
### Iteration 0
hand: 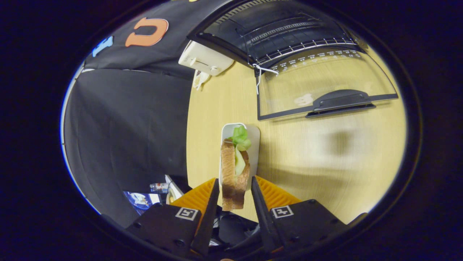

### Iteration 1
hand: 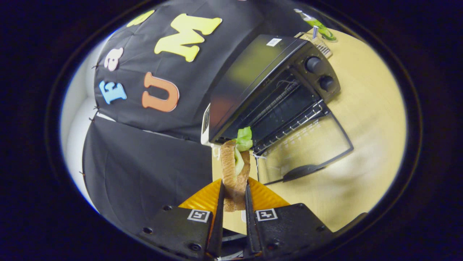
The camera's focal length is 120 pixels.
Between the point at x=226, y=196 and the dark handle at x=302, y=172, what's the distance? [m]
0.229

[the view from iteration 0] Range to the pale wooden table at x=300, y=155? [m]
0.166

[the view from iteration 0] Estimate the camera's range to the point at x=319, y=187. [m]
0.126

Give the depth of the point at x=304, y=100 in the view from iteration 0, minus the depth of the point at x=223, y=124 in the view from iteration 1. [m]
-0.098

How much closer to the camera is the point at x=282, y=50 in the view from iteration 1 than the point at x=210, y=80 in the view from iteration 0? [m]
0.264

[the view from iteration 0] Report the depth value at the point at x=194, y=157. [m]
0.426

